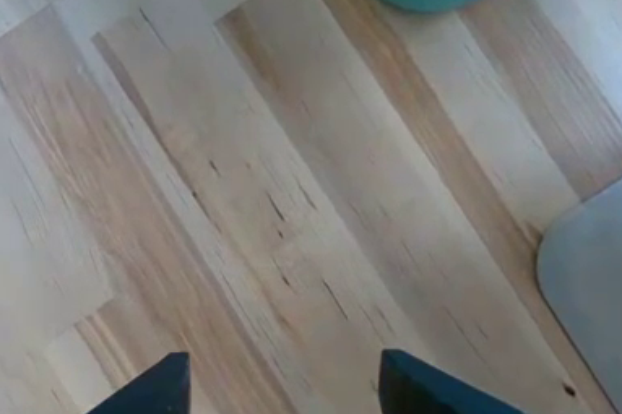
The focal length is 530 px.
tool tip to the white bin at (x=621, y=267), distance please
4.7 inches
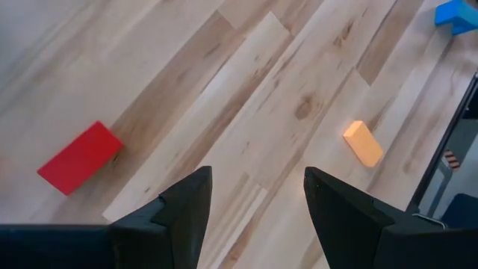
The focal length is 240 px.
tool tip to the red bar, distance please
6.7 inches
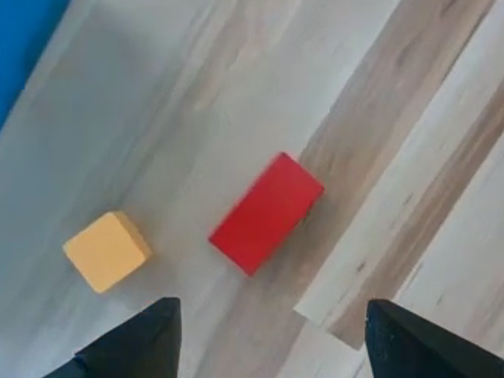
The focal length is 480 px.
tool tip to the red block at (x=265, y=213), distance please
5.4 inches
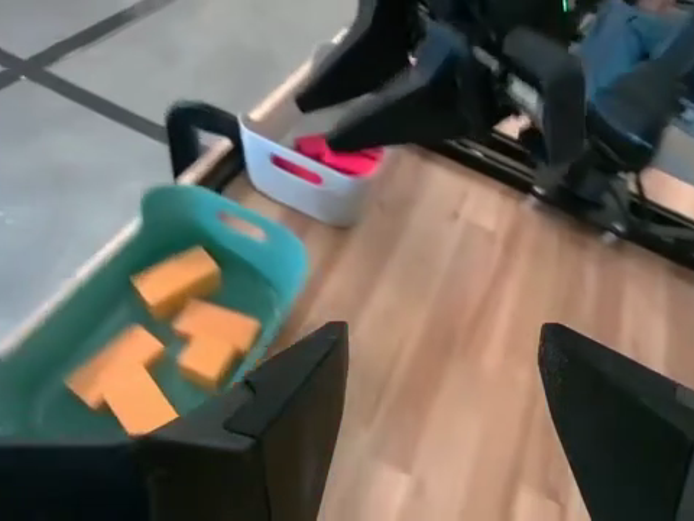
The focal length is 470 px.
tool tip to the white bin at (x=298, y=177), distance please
14.7 inches
